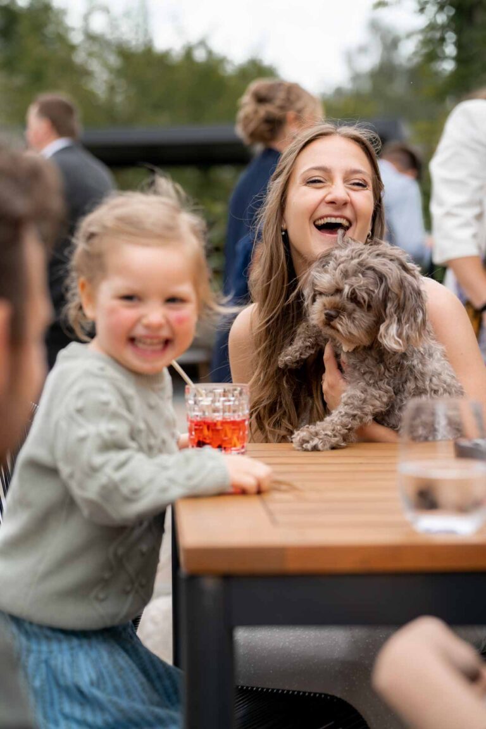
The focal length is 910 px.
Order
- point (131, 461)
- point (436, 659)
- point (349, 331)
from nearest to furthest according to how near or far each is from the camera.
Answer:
1. point (436, 659)
2. point (131, 461)
3. point (349, 331)

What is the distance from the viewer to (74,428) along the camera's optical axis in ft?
5.48

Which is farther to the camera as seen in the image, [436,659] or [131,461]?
[131,461]

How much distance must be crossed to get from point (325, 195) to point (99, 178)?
4.45m

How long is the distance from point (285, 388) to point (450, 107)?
5.23 meters

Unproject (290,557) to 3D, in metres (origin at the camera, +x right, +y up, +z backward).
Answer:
(0.07, -0.29, -1.39)

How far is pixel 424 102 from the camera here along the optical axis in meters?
10.0

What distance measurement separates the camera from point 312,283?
2773 mm

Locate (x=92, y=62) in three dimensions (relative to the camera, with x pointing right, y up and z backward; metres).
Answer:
(-4.80, 9.62, -29.16)

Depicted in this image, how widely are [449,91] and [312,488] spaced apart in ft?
18.8

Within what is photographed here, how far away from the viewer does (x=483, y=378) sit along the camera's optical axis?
284 cm

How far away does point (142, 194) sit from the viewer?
202 centimetres

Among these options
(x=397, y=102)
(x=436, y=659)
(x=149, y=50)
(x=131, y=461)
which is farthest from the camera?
(x=397, y=102)

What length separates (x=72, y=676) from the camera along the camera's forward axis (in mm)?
1724

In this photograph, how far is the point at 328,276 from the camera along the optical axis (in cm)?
269

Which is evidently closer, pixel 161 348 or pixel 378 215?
pixel 161 348

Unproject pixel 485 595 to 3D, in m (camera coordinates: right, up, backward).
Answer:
(0.39, -0.37, -1.46)

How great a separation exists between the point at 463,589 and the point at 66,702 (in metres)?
0.77

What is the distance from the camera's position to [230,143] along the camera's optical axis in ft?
54.1

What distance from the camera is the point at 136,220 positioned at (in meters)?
1.85

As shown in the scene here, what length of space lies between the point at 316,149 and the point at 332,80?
1343 inches

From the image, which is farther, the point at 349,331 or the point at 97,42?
the point at 97,42

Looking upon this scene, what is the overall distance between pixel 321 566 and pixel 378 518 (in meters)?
0.20
